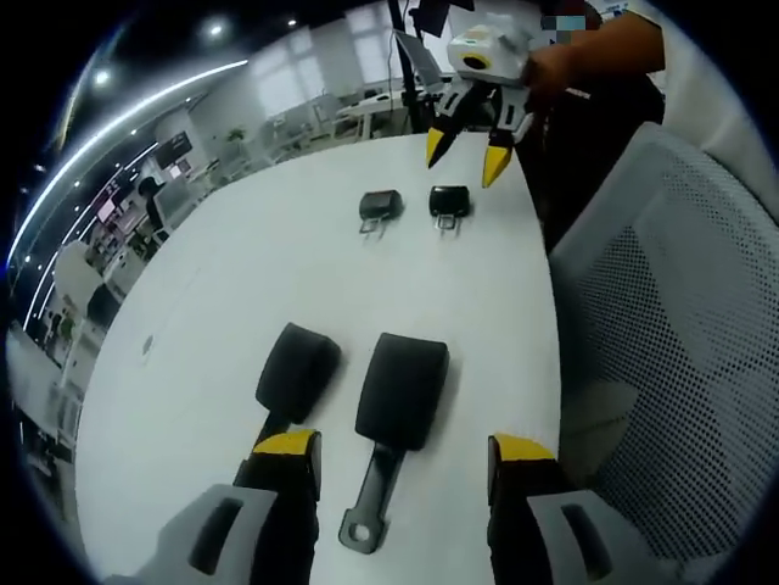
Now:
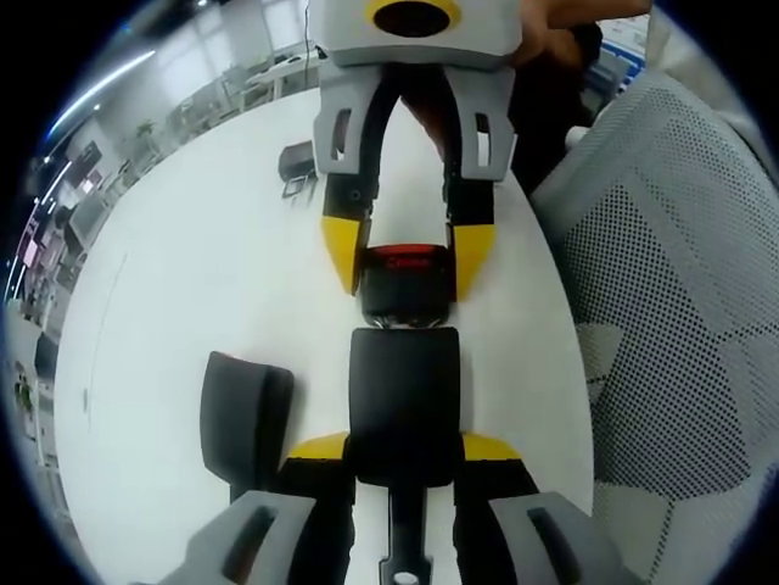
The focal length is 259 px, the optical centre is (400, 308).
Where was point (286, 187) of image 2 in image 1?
[363, 225]
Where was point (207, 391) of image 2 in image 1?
[275, 348]
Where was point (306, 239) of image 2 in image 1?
[371, 264]
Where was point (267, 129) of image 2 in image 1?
[352, 170]
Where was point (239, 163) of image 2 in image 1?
[326, 196]
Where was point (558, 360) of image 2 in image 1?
[541, 378]
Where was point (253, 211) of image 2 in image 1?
[335, 237]
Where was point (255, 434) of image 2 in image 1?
[302, 380]
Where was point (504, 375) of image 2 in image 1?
[492, 380]
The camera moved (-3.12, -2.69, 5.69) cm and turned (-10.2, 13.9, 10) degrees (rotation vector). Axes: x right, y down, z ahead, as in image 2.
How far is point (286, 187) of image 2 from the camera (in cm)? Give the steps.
In image 1: (363, 225)
Lens distortion: too large to triangulate
Estimated depth: about 21.5 cm
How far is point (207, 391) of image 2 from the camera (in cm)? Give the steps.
In image 1: (275, 348)
Lens distortion: too large to triangulate
Estimated depth: about 11.7 cm
